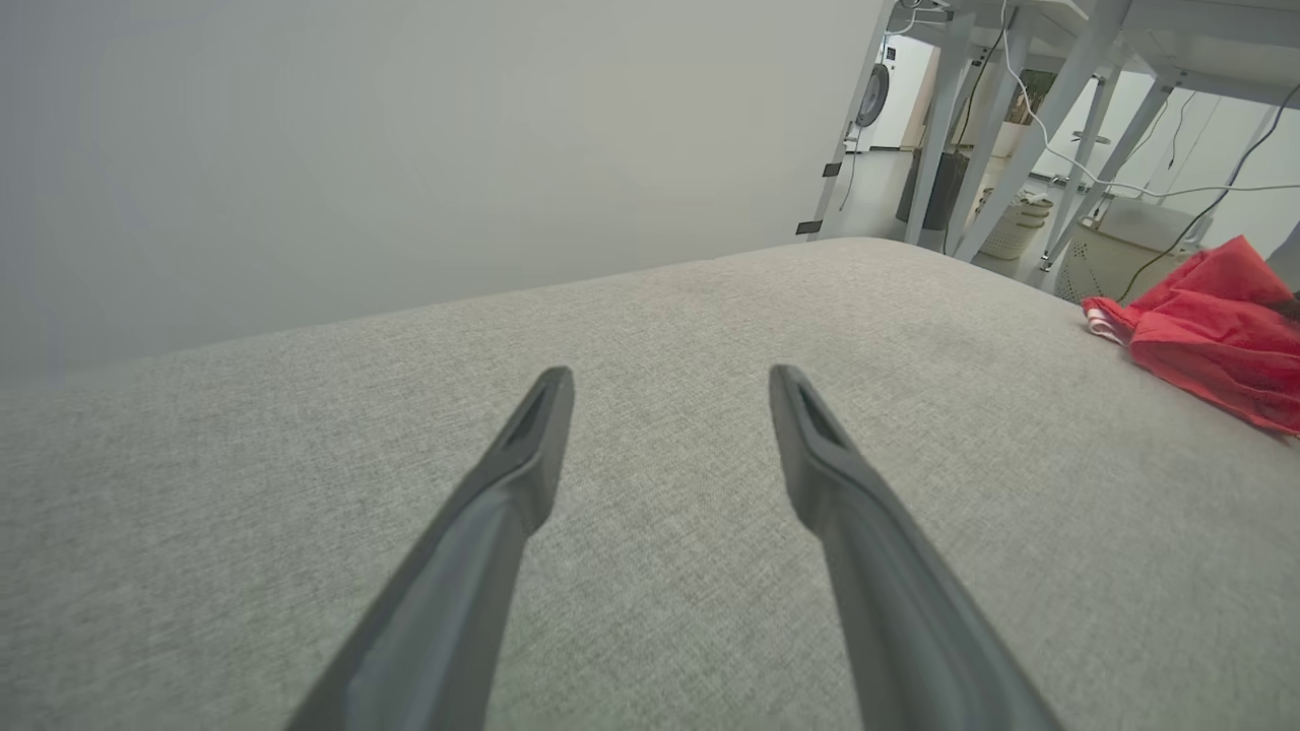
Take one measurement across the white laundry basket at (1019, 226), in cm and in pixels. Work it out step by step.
Real size ≈ 21.7 cm
Edges: (997, 257), (1037, 201)
Apparent size = √((1037 - 997)² + (257 - 201)²) = 69 px
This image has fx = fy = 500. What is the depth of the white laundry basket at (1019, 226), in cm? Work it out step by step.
Depth = focal length × real size / apparent size = 500 × 21.7 / 69 = 157.2 cm
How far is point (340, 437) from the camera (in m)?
0.163
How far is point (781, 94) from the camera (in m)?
0.639
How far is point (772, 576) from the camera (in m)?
0.138
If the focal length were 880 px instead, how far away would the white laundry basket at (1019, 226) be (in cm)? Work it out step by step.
Depth = focal length × real size / apparent size = 880 × 21.7 / 69 = 276.8 cm
